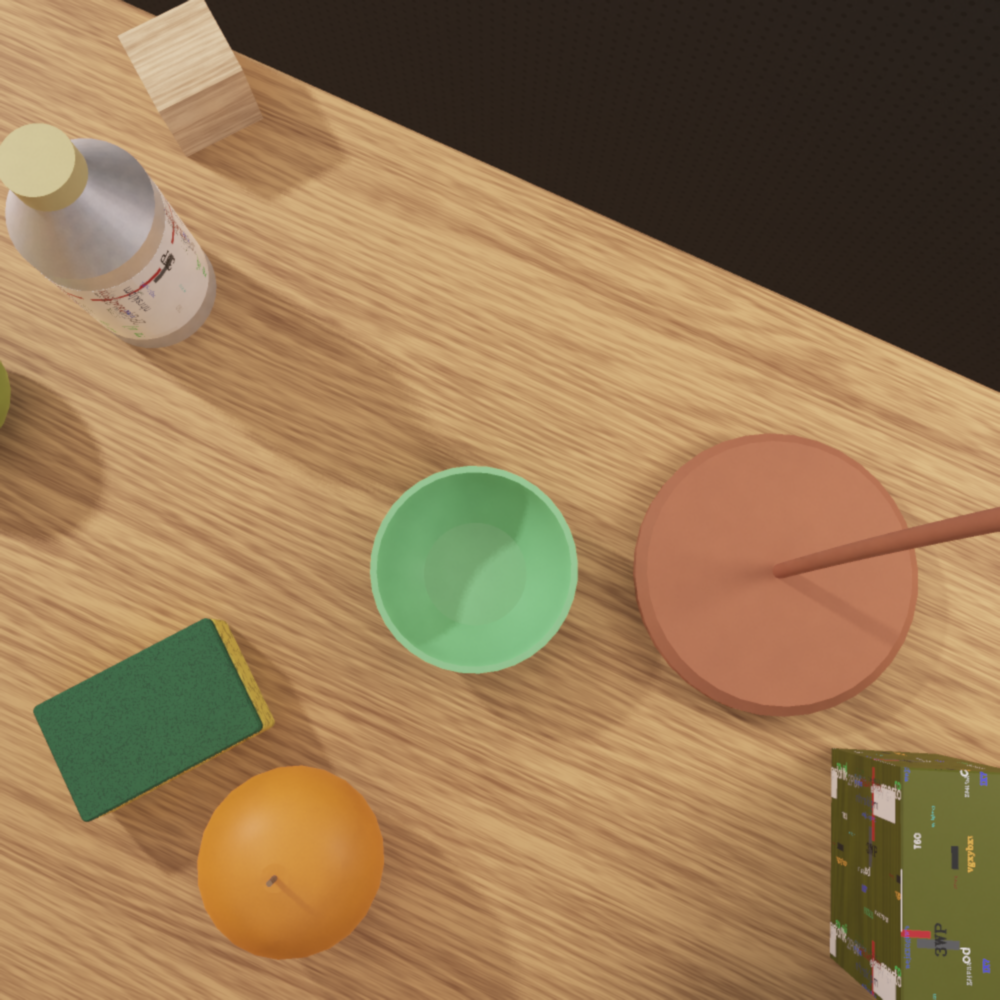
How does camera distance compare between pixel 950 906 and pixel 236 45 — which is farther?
pixel 236 45

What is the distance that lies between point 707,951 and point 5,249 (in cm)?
49.7

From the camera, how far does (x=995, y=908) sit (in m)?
0.406

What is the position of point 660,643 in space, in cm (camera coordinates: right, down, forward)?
(7.7, 6.9, 49.2)

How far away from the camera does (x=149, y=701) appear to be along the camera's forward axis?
1.538 ft

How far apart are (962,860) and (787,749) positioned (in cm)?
10.3

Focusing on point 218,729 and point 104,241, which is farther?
point 218,729

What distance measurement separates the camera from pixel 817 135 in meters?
0.935

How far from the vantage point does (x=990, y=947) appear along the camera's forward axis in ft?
1.324

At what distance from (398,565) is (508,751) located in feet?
0.344

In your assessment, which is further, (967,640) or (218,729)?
(967,640)

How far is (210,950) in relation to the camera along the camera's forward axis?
0.483 m

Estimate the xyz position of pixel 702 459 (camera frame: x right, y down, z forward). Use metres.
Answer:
(0.099, -0.020, 0.503)

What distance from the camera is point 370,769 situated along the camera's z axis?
1.628 feet

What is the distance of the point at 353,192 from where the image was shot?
0.540 metres

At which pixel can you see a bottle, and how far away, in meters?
(105, 235), 0.420 meters

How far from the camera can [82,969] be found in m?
0.482

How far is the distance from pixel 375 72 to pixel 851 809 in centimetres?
101.8

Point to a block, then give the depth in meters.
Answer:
(191, 76), 0.500 meters
